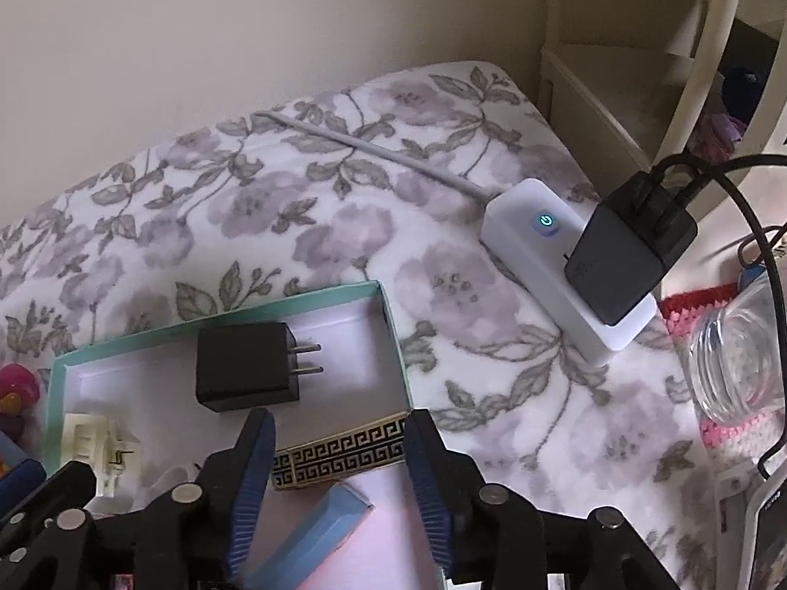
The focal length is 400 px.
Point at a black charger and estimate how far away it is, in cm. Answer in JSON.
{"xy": [246, 366], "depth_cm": 20.3}
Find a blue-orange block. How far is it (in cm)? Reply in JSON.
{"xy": [309, 544], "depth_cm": 14.5}
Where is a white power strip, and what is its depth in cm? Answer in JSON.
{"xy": [556, 262], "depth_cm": 19.5}
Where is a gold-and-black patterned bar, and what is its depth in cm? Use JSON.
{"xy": [343, 455], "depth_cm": 16.9}
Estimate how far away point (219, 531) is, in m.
0.068
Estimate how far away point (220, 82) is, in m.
0.337
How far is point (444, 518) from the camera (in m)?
0.071
